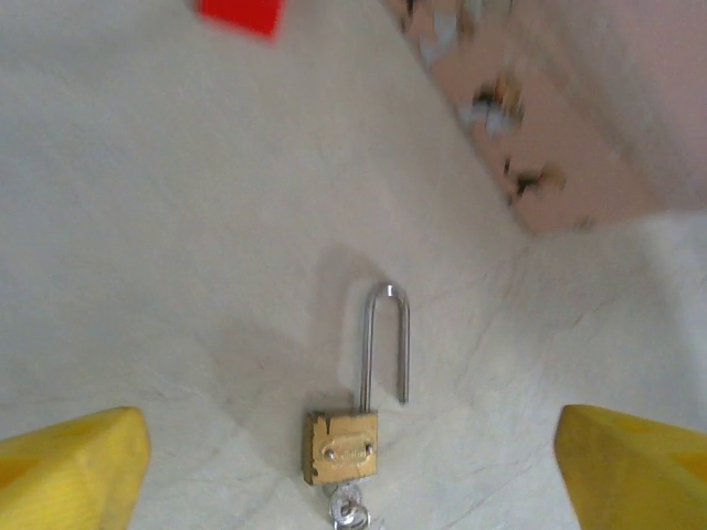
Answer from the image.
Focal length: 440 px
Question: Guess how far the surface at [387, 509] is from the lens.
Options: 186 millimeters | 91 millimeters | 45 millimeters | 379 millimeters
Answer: 186 millimeters

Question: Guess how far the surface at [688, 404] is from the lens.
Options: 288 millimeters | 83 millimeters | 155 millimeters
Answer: 288 millimeters

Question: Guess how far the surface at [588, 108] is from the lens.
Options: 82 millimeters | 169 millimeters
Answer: 169 millimeters

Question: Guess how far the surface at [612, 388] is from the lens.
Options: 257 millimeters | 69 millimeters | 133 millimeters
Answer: 257 millimeters

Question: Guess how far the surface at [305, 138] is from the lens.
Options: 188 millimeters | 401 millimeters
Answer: 188 millimeters

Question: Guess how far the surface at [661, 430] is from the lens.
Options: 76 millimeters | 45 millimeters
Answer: 76 millimeters

